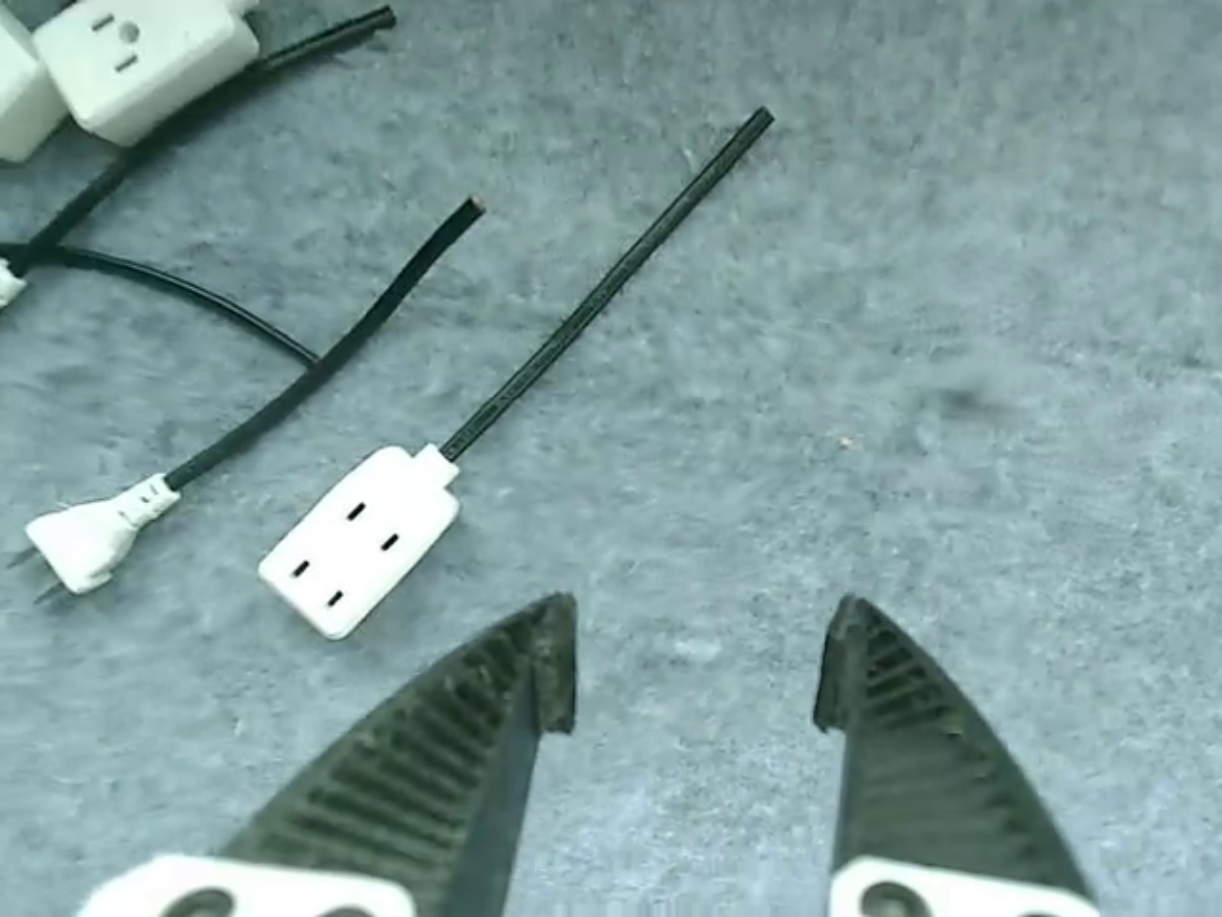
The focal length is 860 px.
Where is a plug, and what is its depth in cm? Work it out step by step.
Pixel: (86, 533)
Opposite edges: (49, 561), (180, 496)
Apparent size = sqrt((180 - 49)**2 + (561 - 496)**2) = 146 px
Actual size ~ 3.9 cm
Depth = focal length * actual size / apparent size = 860 * 3.9 / 146 = 23.0 cm
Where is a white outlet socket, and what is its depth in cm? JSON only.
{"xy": [358, 543], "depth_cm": 22.8}
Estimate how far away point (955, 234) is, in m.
0.239
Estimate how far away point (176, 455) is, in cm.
24.8
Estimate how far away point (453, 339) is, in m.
0.244
